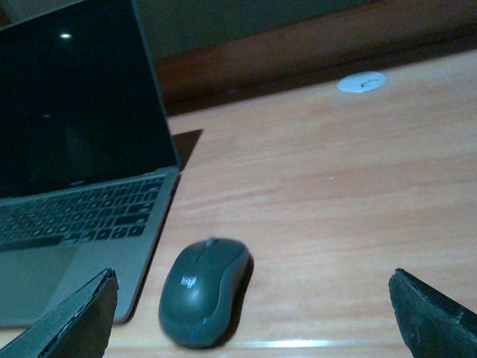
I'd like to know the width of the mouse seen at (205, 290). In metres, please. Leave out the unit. 0.051
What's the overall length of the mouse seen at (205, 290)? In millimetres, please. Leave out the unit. 84
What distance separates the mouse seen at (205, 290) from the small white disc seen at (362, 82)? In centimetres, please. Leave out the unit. 40.0
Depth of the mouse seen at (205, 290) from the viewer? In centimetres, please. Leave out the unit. 22.5
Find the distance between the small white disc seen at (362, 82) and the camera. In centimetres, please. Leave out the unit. 47.5
